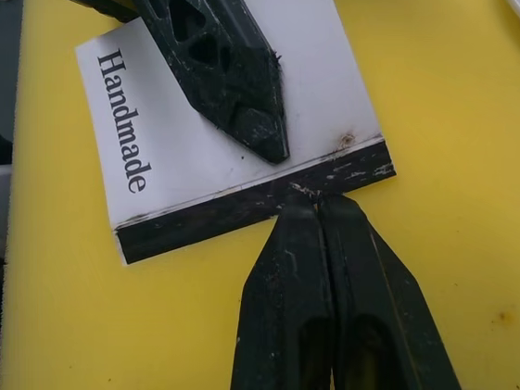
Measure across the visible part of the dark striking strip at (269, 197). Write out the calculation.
True size: about 8.3 cm
Opposite edges: (120, 246), (391, 158)
Size in pixels = sqrt((391 - 120)^2 + (246 - 158)^2) = 285 px
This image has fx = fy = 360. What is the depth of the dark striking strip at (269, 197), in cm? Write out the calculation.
Distance from the camera = focal length * true size / size in pixels = 360 * 8.3 / 285 = 10.5 cm
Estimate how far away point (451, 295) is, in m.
0.095
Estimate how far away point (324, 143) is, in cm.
10.3
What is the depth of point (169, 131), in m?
0.110
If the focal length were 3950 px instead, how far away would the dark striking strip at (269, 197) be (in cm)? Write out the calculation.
Distance from the camera = focal length * true size / size in pixels = 3950 * 8.3 / 285 = 115.0 cm
